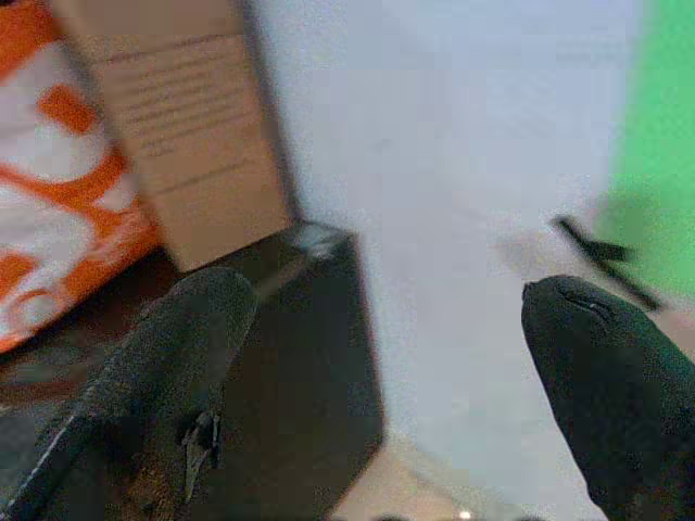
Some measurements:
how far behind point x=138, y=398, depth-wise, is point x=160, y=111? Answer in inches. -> 17.5 in
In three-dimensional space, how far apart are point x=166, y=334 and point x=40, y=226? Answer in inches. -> 21.4 in
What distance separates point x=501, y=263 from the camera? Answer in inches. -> 19.8 in
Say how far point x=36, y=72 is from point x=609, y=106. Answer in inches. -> 22.3 in
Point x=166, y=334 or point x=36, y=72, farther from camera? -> point x=36, y=72
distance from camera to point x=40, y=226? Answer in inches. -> 19.8 in
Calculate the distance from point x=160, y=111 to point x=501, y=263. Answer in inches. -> 16.8 in
